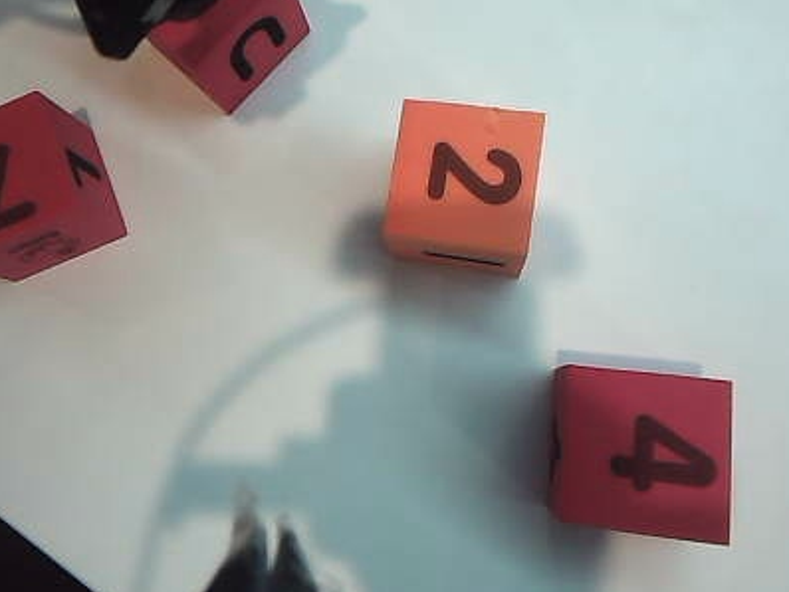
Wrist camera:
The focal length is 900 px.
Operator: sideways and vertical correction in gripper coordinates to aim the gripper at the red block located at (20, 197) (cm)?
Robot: left 11.6 centimetres, down 8.8 centimetres
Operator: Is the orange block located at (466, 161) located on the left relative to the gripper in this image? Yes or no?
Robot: no
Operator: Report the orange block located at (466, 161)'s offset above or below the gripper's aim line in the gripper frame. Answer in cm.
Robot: down 6.9 centimetres
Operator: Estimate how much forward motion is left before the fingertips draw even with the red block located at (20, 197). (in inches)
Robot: ~8.5 inches
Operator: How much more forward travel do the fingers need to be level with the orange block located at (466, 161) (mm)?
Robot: ~212 millimetres
